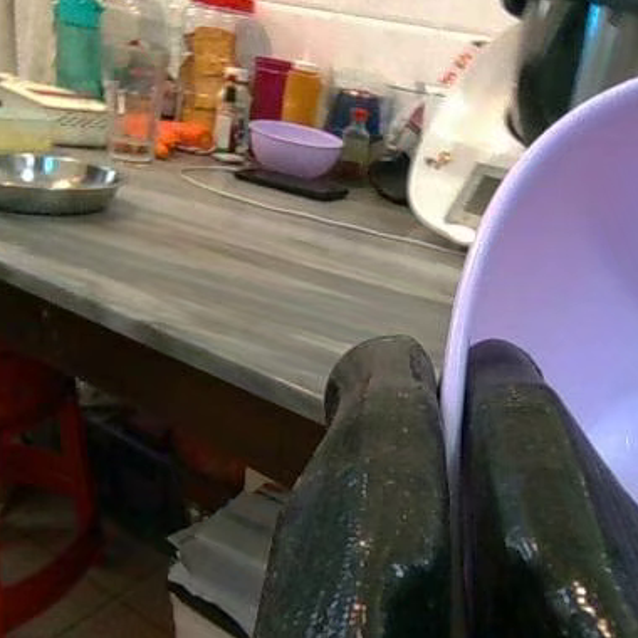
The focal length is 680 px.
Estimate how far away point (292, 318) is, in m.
0.483
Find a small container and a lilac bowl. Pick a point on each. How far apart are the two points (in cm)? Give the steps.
Small container: pixel (303, 93), depth ~ 105.8 cm
Lilac bowl: pixel (303, 151), depth ~ 95.7 cm
Gap in the image plane ~ 11.9 cm
Depth gap = 105.8 - 95.7 = 10.1 cm
Total distance = sqrt(gap in the image plane**2 + depth gap**2) = sqrt(11.9**2 + 10.1**2) = 15.6 cm
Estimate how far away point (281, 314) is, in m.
0.483
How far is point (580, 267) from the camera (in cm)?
12.1
